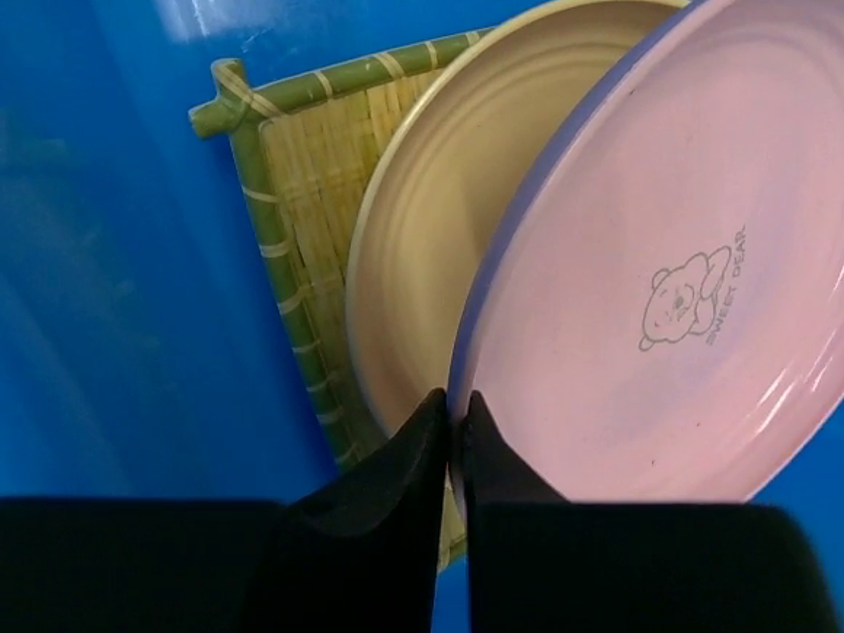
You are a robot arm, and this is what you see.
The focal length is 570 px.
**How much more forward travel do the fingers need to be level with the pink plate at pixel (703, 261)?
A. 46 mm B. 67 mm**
A. 46 mm

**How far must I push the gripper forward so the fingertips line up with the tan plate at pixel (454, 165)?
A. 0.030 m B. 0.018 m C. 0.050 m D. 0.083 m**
D. 0.083 m

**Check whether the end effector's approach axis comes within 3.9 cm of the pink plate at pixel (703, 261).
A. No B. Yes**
A. No

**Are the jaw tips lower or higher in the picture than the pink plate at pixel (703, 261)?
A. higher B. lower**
B. lower

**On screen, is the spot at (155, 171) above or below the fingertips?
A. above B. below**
A. above

